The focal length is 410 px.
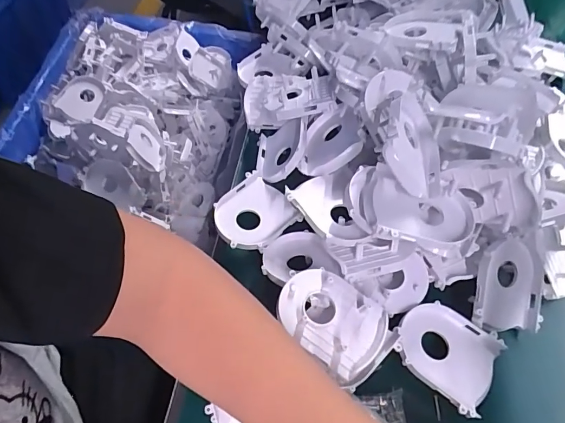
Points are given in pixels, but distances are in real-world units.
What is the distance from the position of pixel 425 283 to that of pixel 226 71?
591mm

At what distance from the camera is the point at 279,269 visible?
0.368 m

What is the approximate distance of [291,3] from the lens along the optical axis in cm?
54.5

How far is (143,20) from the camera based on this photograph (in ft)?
2.603

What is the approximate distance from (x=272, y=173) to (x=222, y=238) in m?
0.087

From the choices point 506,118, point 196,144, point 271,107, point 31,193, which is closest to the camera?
point 31,193

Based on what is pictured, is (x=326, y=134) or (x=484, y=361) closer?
(x=484, y=361)

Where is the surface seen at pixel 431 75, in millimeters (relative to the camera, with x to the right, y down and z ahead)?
(161, -148, 452)

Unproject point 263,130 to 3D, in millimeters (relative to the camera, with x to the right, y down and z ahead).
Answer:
(-23, -95, 472)

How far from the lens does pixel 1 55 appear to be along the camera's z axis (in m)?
1.143

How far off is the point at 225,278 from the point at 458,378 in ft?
0.677

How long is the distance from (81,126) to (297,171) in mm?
337

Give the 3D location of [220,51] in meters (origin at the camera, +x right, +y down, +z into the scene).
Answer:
(-0.121, -0.307, 0.770)

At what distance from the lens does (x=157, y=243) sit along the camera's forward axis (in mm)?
260

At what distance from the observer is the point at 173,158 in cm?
56.9

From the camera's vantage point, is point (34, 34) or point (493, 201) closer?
point (493, 201)

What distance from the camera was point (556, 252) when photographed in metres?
0.386

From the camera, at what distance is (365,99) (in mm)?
359

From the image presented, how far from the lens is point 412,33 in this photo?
0.438m

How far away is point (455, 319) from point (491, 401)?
0.069 m

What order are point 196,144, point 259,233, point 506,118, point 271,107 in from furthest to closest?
1. point 196,144
2. point 271,107
3. point 259,233
4. point 506,118

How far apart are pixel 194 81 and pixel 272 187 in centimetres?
41.1

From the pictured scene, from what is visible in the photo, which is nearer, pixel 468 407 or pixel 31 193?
pixel 31 193
